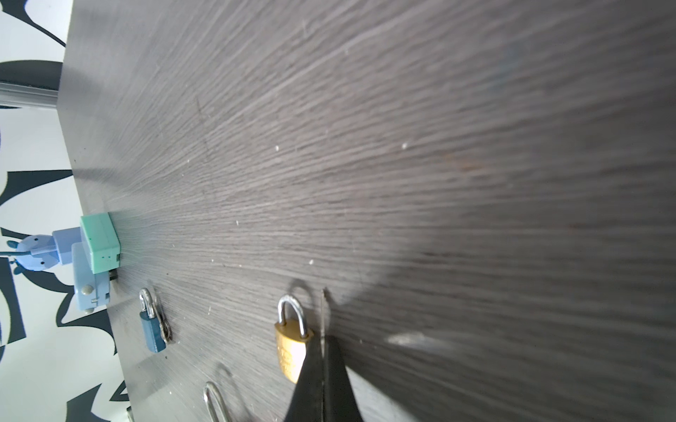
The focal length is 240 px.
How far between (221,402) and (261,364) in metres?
0.073

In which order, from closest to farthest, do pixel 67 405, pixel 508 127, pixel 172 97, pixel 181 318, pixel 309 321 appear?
1. pixel 508 127
2. pixel 309 321
3. pixel 172 97
4. pixel 181 318
5. pixel 67 405

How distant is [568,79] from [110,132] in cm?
37.1

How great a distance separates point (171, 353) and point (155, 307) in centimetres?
5.0

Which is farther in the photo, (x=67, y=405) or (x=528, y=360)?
(x=67, y=405)

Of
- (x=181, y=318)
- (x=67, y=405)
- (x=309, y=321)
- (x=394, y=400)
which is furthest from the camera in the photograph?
(x=67, y=405)

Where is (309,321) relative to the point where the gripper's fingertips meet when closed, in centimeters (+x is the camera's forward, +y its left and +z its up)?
(1.1, 0.5, 0.5)

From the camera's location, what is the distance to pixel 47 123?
1.764 feet

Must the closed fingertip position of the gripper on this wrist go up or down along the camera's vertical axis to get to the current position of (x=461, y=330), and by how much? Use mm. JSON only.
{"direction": "up", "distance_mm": 20}

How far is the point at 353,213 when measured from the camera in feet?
0.270

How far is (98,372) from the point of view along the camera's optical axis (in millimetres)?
584

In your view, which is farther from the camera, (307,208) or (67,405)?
(67,405)

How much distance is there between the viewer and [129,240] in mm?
290

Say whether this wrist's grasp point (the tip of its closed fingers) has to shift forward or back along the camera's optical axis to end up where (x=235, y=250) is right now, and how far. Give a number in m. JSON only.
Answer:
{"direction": "forward", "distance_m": 0.042}

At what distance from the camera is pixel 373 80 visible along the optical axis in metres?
0.071

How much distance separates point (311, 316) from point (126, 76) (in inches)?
9.73

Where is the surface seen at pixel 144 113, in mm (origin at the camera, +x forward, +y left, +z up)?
(192, 145, 76)

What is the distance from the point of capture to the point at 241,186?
12.2 centimetres

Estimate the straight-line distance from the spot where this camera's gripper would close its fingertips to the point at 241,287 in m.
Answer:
0.065

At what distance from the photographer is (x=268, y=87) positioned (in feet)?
0.323

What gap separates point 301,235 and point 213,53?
97 mm

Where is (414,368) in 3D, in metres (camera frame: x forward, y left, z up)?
(0.077, -0.030, -0.047)

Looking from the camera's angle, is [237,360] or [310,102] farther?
[237,360]

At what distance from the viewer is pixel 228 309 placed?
154 millimetres

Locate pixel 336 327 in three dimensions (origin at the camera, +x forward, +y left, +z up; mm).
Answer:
(96, -5, -43)

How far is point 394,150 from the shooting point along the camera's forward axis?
7.0 cm

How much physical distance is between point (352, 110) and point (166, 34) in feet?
0.484
